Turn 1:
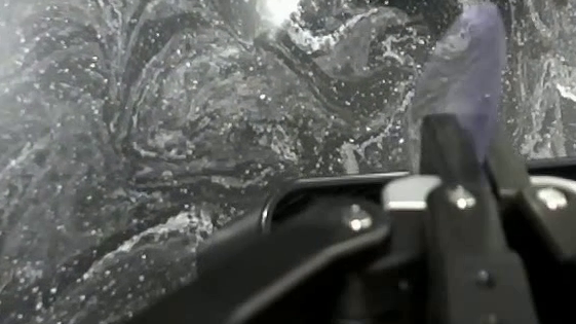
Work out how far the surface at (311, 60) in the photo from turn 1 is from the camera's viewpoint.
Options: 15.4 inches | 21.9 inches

15.4 inches

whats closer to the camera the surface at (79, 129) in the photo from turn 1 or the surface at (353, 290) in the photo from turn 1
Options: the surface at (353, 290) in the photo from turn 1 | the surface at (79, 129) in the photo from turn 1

the surface at (353, 290) in the photo from turn 1

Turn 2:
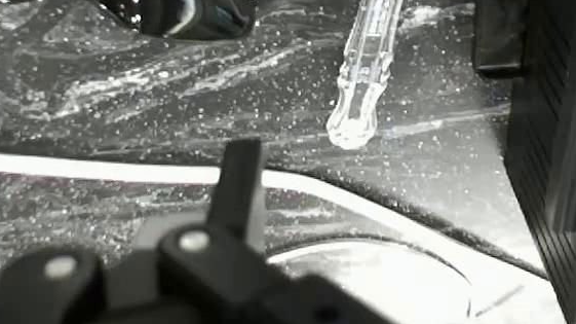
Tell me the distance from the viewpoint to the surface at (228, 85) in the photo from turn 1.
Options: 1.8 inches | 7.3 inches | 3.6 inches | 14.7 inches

14.7 inches

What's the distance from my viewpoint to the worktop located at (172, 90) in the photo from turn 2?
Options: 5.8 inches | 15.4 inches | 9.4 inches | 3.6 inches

15.4 inches

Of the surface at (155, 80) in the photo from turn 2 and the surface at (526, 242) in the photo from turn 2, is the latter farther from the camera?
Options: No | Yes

Yes

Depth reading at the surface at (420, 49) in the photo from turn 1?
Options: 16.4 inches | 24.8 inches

16.4 inches

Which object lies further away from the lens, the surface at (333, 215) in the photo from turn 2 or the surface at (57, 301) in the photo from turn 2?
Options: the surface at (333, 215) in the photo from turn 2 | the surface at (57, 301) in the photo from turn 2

the surface at (333, 215) in the photo from turn 2

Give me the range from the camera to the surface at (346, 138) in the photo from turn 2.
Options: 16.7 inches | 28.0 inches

16.7 inches

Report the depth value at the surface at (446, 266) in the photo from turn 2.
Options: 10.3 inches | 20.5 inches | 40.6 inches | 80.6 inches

20.5 inches

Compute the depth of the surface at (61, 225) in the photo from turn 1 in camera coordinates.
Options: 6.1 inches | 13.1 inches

13.1 inches

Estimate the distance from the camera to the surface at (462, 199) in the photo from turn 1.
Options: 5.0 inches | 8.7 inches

5.0 inches

